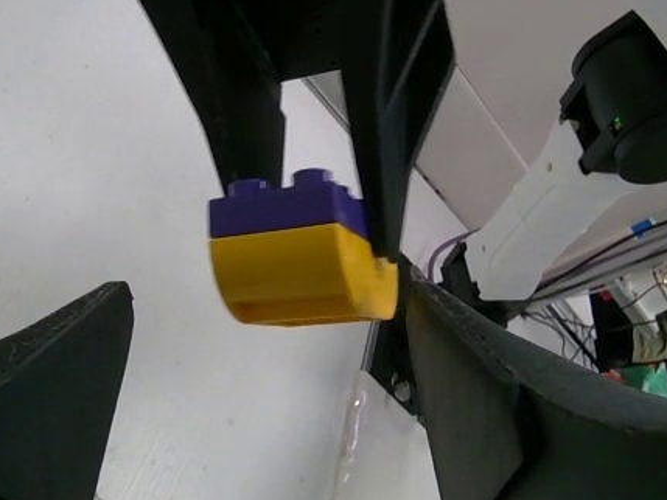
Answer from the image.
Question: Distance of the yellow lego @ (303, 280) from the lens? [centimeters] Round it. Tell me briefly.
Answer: About 13 centimetres from the camera.

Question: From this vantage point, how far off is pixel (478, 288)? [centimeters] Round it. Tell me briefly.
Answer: 58 centimetres from the camera.

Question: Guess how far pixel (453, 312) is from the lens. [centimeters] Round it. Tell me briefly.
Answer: About 12 centimetres.

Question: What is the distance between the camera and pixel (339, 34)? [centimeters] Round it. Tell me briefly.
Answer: 14 centimetres, roughly.

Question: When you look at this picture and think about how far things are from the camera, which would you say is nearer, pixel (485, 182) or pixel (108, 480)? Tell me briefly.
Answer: Looks like pixel (108, 480).

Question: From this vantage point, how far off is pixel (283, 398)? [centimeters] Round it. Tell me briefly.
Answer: Close to 51 centimetres.

